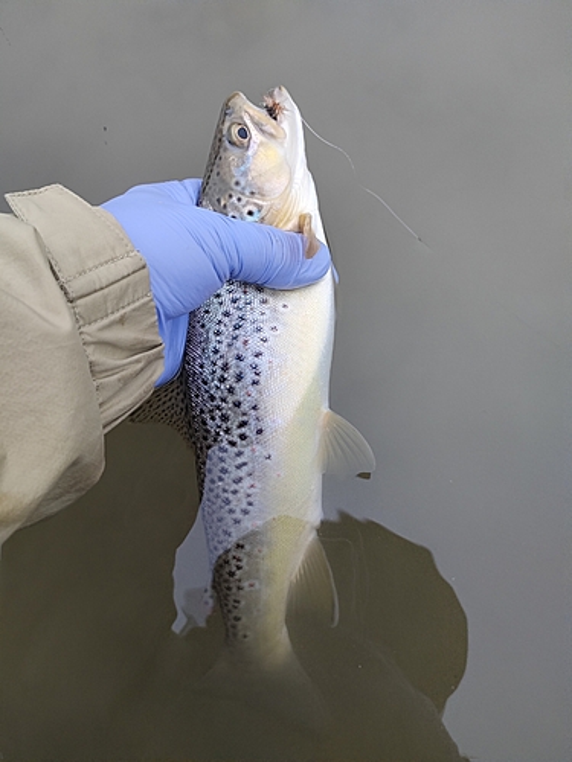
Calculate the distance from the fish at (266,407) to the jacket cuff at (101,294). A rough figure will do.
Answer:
14 cm
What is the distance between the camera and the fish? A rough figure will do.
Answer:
46 cm
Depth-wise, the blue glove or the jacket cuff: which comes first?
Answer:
the jacket cuff
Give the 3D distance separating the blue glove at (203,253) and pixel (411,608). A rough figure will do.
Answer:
26 cm
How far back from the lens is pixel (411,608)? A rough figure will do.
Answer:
47 cm
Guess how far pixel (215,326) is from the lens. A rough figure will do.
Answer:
46 cm
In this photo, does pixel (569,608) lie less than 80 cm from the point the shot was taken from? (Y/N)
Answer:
Y
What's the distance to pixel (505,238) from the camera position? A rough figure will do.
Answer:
51 cm
